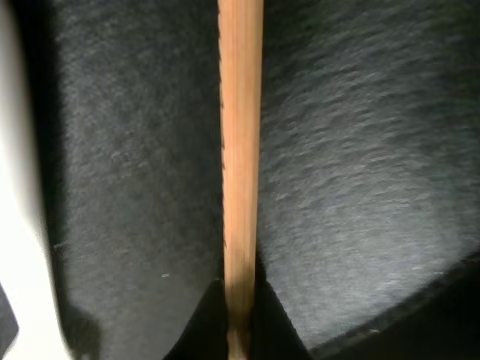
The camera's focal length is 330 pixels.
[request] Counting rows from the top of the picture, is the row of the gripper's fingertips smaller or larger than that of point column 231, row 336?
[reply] smaller
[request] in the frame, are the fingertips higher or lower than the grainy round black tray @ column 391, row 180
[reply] lower
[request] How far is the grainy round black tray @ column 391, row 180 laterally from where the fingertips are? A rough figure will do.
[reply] 4 cm right
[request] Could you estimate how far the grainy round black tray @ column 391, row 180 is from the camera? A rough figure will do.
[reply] 7 cm
